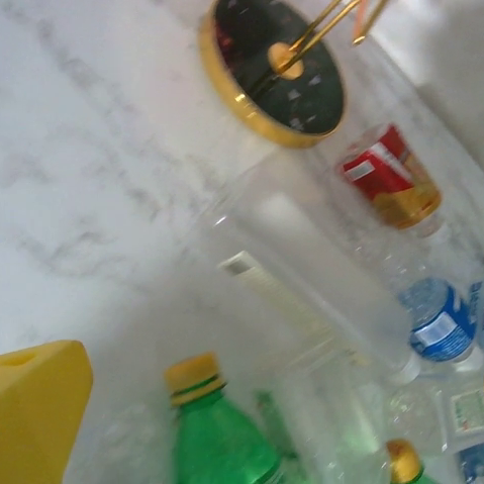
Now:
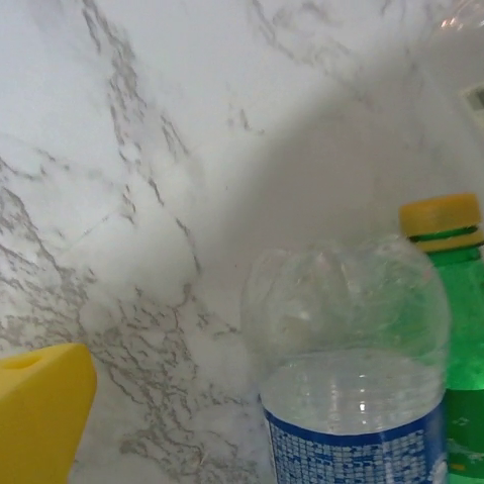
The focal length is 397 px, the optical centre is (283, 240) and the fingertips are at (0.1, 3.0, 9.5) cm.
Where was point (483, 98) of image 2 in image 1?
[233, 268]
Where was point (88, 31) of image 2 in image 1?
out of view
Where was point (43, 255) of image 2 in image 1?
out of view
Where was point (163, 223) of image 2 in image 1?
out of view
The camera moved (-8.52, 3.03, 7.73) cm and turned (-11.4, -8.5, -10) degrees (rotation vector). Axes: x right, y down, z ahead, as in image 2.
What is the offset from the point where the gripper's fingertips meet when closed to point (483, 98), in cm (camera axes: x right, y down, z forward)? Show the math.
Same point in image 1: (233, 268)
Lens distortion: small
Without the rotation = (233, 268) rotated by (11.4, 8.5, 10) degrees = (295, 185)
Shift in x = 295 - 483 = -188 px
Pixels from centre = 295 - 283 = 12 px
Depth = (focal length · move right - pixels from centre · move ahead) / shift = (397 · (-8.52) - 12 · 7.73) / (-188) = (-3382.44 - 92.76) / (-188) = -3475.2 / (-188) = 18.5 cm
Right of the camera = (x - centre x) · depth / focal length = (483 - 283) · 18.5 / 397 = 9.3 cm
Down from the camera = (y - centre y) · depth / focal length = (98 - 240) · 18.5 / 397 = -6.6 cm
Offset = (right, down, depth) - fingertips = (9.3, -6.6, 18.5) - (0.1, 3.0, 9.5) = (9.2, -9.6, 9.0) cm
Would the fingertips close on that exact spot? no
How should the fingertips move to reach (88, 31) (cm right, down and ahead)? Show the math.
Same point in image 1: out of view, so can't triangulate
Estimated depth ≈ 11.9 cm
Right of the camera = (x - centre x) · depth / focal length = (88 - 283) · 11.9 / 397 = -5.8 cm
Down from the camera = (y - centre y) · depth / focal length = (31 - 240) · 11.9 / 397 = -6.3 cm
Offset = (right, down, depth) - fingertips = (-5.8, -6.3, 11.9) - (0.1, 3.0, 9.5) = (-5.9, -9.3, 2.4) cm
Would the fingertips close on that exact spot? no
